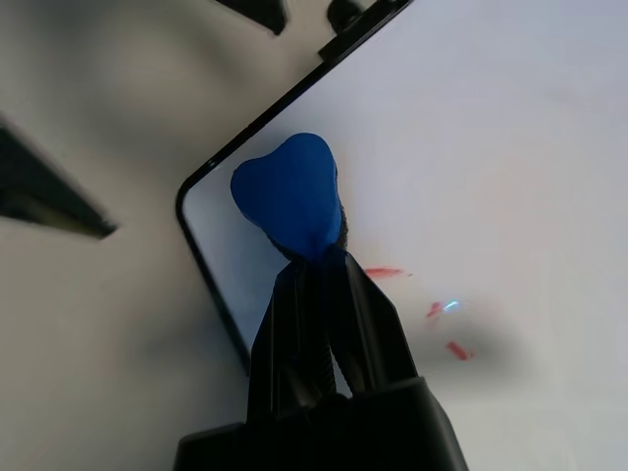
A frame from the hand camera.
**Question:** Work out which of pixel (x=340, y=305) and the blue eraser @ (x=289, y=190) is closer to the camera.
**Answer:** Pixel (x=340, y=305).

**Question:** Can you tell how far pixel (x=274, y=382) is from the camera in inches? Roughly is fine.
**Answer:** 3 inches.

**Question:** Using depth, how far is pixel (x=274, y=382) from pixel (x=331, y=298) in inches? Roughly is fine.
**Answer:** 1 inch.

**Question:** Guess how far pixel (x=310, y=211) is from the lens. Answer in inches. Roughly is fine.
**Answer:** 5 inches.

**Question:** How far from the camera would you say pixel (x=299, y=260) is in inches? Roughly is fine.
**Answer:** 5 inches.

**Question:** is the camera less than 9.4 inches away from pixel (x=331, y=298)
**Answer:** Yes.

